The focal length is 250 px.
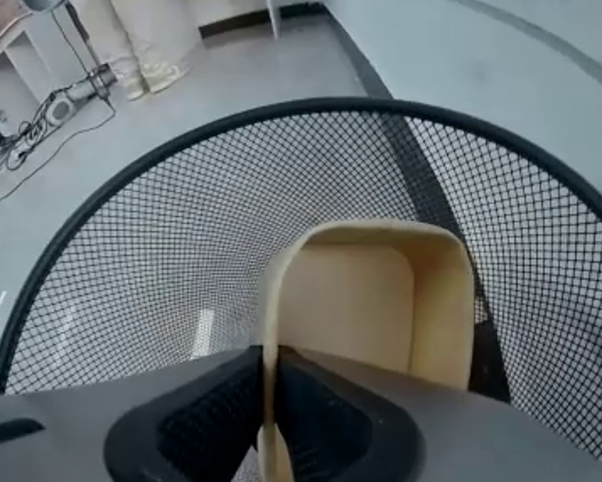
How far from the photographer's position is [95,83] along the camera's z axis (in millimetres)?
1094

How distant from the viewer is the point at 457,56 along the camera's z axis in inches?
8.14

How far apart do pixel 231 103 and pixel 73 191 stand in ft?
1.850

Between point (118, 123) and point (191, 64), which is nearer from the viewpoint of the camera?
point (118, 123)

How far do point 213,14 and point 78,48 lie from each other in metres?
1.113

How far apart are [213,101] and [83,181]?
1.608 ft

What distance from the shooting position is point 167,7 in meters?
1.017

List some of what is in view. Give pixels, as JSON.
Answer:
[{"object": "beige container", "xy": [375, 295]}, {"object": "black mesh trash bin", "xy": [130, 278]}]

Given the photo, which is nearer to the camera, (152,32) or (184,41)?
(152,32)

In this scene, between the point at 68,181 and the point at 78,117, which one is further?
the point at 78,117

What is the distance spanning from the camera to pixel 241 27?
4.637 feet

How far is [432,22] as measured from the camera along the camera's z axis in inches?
9.01

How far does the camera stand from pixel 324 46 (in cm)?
92.3

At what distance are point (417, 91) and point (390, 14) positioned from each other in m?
0.169

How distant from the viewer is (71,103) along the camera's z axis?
39.82 inches

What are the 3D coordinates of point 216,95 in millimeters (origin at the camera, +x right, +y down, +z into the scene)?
(-283, -504, 765)

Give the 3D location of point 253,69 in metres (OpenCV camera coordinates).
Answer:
(-0.171, -0.667, 0.857)

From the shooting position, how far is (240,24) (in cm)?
139.5
